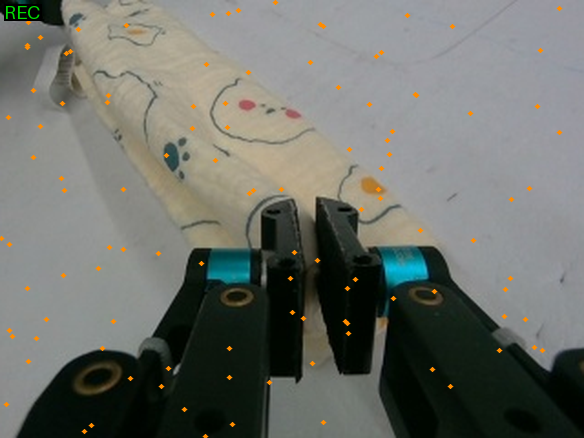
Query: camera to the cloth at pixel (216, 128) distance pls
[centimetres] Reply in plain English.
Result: Along the camera's viewing axis, the cloth at pixel (216, 128) is 18.4 cm out.
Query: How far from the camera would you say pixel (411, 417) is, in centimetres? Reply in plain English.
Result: Seen from the camera, pixel (411, 417) lies at a depth of 6.6 cm.
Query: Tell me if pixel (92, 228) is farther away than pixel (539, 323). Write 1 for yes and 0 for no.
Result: 1
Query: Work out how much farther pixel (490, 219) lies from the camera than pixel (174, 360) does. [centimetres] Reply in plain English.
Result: The depth gap between pixel (174, 360) and the farther pixel (490, 219) is 7.2 cm.
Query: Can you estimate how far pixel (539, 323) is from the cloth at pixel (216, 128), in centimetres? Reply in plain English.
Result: As the crow flies, the cloth at pixel (216, 128) to pixel (539, 323) is 14.4 cm.
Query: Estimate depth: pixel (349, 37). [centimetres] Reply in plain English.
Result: Relative to the camera, pixel (349, 37) sits at a depth of 21.6 cm.
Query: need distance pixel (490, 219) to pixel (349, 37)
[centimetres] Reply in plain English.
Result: The segment joining pixel (490, 219) and pixel (349, 37) has a length of 13.0 cm.
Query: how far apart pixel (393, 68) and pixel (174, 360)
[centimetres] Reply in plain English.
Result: Straight-line distance, pixel (393, 68) to pixel (174, 360): 17.3 cm.
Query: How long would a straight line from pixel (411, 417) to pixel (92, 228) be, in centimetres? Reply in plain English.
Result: Pixel (92, 228) lies at a distance from pixel (411, 417) of about 17.6 cm.
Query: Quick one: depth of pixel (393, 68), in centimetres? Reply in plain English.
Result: The depth of pixel (393, 68) is 19.3 cm.
